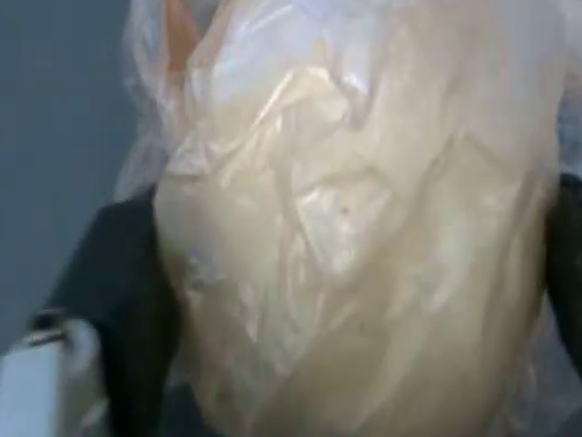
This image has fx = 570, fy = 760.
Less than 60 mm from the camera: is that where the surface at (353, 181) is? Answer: No.
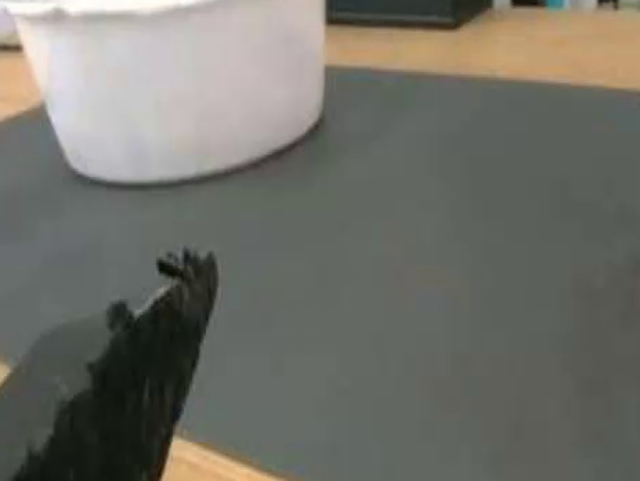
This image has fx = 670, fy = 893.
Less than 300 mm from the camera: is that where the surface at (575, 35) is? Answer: No.
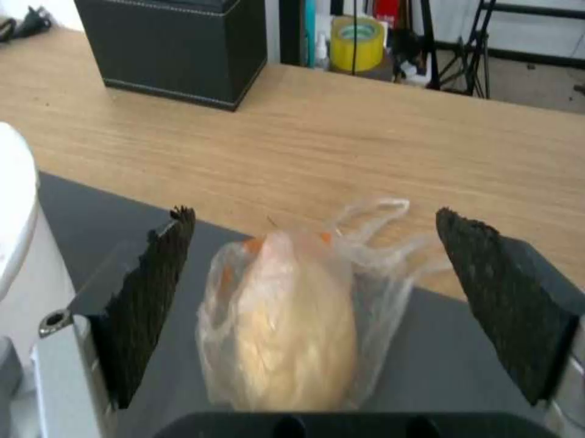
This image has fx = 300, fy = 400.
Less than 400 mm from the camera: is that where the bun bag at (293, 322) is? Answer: Yes.
